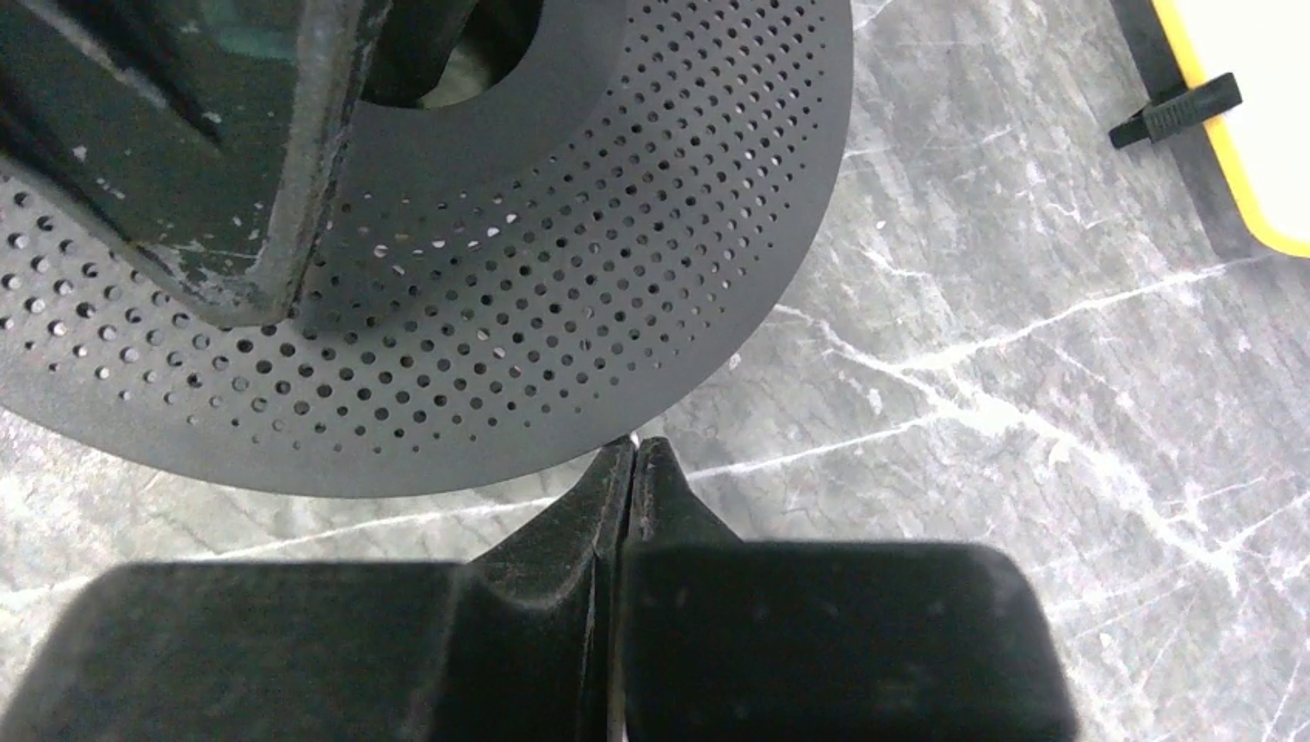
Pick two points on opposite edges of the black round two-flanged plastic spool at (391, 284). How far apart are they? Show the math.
Physical span ≈ 16.3 cm
Opposite edges: (13, 410), (845, 134)
Span in the image = √((845 − 13)² + (410 − 134)²) = 877 px
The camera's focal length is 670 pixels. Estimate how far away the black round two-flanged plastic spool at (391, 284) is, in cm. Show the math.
Distance from the camera = focal length × physical span / span in the image = 670 × 16.3 / 877 = 12.5 cm
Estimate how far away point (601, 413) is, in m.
0.132
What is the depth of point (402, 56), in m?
0.133
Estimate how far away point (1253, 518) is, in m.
0.295
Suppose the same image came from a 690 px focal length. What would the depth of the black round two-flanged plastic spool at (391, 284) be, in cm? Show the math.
Distance from the camera = focal length × physical span / span in the image = 690 × 16.3 / 877 = 12.8 cm
